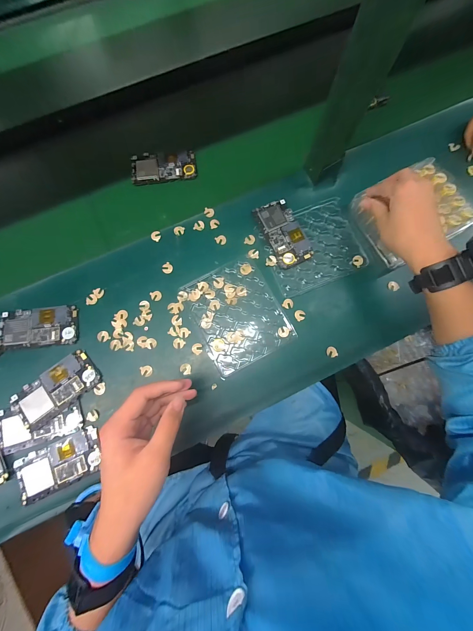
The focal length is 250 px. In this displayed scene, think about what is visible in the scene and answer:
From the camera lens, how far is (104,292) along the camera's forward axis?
1.393ft

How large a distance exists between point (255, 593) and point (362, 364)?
0.45m

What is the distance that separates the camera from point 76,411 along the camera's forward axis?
38.9 cm

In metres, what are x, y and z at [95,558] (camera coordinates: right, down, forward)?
(-0.139, 0.240, 0.242)

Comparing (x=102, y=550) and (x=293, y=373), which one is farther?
(x=293, y=373)

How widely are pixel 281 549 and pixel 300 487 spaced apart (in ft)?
0.30

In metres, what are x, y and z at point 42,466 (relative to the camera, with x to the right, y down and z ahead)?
(-0.291, 0.226, 0.368)

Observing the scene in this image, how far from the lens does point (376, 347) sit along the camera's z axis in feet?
1.38

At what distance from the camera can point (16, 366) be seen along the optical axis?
0.39 meters

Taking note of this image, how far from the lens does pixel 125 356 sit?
1.320 ft

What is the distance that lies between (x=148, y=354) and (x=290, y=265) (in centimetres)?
28.4

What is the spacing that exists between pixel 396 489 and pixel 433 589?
0.08 m

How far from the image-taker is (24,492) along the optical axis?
360 millimetres

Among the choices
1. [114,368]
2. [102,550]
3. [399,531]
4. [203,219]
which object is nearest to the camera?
[399,531]

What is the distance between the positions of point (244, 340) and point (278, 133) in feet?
1.38

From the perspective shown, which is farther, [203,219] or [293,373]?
[203,219]

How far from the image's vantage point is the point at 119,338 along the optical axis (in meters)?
0.41

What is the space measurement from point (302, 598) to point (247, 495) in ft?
0.47

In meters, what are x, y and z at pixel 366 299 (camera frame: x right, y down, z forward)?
(0.230, -0.029, 0.436)

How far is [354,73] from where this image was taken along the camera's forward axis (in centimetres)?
29.4

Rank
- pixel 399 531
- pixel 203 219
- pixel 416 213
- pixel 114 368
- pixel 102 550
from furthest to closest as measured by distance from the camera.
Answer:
pixel 203 219 > pixel 114 368 > pixel 416 213 > pixel 102 550 > pixel 399 531

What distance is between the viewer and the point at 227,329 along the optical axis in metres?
0.41

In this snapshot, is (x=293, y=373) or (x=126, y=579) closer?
(x=126, y=579)
